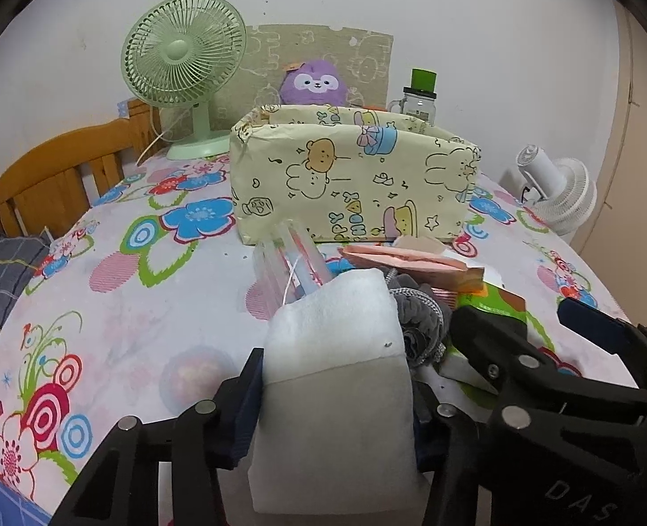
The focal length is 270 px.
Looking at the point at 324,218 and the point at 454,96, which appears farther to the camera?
the point at 454,96

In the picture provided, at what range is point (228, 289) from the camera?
18.4 cm

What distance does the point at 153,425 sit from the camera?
0.06 metres

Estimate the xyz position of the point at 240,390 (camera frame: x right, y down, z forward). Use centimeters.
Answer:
(-2.8, 4.3, 8.2)

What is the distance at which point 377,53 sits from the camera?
510mm

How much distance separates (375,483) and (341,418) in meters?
0.02

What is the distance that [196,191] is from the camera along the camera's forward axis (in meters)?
0.32

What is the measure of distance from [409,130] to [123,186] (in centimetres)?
44.2

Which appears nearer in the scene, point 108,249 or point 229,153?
point 229,153

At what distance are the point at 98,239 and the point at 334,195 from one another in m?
0.26

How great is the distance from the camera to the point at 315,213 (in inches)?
8.07

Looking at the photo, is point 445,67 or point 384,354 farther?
point 445,67

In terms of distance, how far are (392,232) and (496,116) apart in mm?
735

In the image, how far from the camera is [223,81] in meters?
0.37

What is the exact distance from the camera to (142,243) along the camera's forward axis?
0.22 metres

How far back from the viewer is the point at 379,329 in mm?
87

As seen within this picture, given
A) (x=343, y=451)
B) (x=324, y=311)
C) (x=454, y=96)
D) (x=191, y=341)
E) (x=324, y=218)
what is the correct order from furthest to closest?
(x=454, y=96)
(x=324, y=218)
(x=191, y=341)
(x=324, y=311)
(x=343, y=451)

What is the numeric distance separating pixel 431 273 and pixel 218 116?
2.097 ft

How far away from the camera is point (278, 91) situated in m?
0.55

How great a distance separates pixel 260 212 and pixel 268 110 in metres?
0.16

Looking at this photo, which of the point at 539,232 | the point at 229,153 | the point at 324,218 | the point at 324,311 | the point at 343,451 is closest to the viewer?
the point at 343,451

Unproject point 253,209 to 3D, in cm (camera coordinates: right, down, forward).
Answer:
(-5.2, -4.0, 19.7)

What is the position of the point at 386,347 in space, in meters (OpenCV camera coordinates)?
(0.020, 0.027, 0.083)
